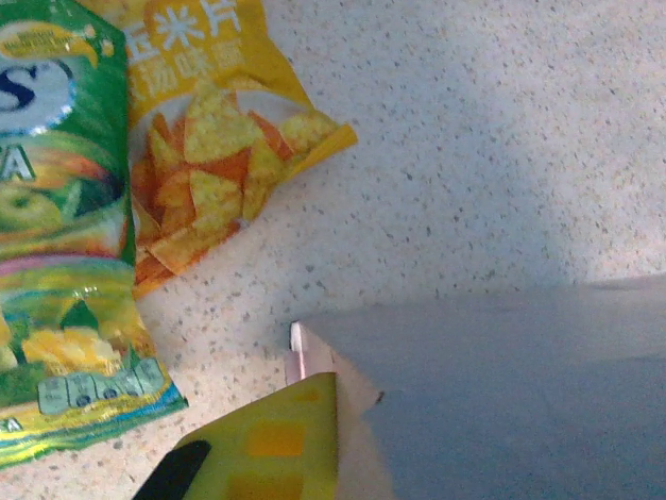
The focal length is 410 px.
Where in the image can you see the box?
(506,398)

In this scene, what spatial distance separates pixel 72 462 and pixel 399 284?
0.163 meters

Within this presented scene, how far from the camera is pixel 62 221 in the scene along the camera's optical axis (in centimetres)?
13.6

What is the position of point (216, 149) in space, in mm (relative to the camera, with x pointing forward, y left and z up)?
(167, 47, 41)

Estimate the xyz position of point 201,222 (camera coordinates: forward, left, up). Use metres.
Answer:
(0.179, 0.057, 0.012)

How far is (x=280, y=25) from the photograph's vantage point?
8.60 inches

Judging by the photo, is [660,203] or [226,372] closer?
[226,372]

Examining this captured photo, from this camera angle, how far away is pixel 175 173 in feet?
0.546

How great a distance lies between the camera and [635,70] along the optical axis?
310 mm

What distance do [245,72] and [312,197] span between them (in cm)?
6.7

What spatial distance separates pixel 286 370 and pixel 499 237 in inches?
5.76

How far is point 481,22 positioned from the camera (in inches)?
10.45

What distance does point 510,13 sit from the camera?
0.902 ft

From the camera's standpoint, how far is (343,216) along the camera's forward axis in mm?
214

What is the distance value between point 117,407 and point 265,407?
0.101 m

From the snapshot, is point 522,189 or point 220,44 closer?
point 220,44

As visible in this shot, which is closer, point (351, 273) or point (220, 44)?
point (220, 44)

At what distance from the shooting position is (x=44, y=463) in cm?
15.9
